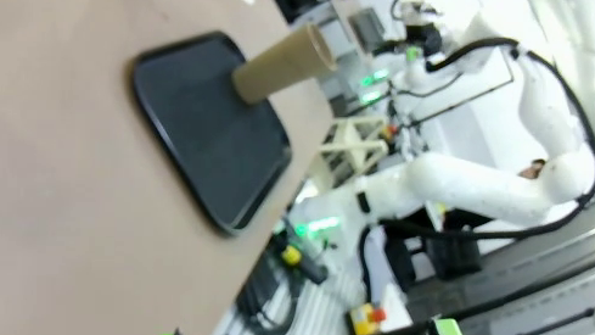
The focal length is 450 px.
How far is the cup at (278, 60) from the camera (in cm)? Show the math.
True size ≈ 6.9 cm
Edges: (272, 46), (289, 85)
Size in the image = √((289 - 272)² + (85 - 46)²) = 43 px
Depth = focal length × true size / size in the image = 450 × 6.9 / 43 = 72.2 cm
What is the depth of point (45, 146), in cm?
36.8
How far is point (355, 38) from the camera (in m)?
2.221
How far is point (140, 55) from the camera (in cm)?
52.0
